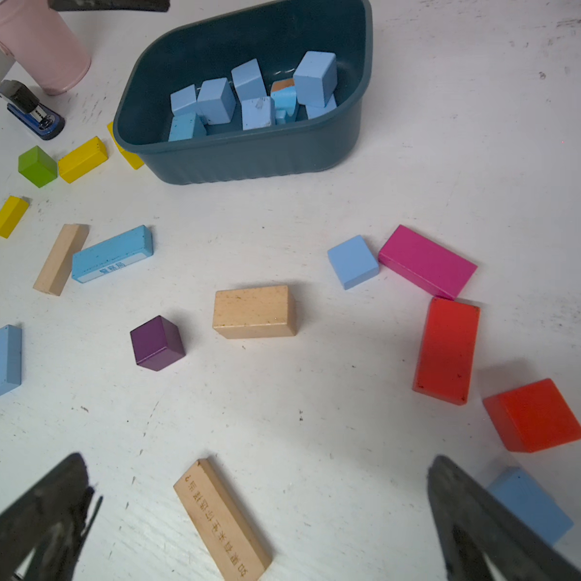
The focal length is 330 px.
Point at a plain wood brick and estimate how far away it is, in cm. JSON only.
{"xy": [222, 518], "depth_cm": 21.3}
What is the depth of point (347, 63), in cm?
33.7
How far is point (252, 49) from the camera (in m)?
0.367
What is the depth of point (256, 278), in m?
0.289
